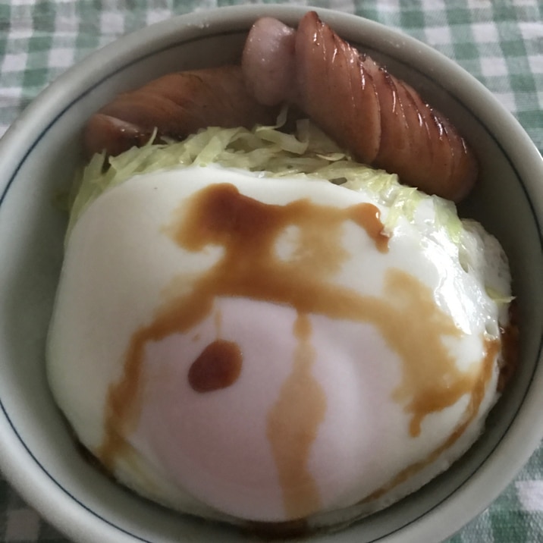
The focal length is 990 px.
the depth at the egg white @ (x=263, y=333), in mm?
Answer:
about 207 mm
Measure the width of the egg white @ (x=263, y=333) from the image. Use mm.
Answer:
about 97 mm
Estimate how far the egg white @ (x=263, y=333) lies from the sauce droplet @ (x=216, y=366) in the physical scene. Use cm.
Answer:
about 1.2 cm
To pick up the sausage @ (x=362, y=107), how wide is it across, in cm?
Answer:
about 2.0 cm
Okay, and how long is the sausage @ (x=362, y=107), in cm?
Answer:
about 6.5 cm
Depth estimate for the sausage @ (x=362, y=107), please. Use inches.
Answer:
about 9.2 in
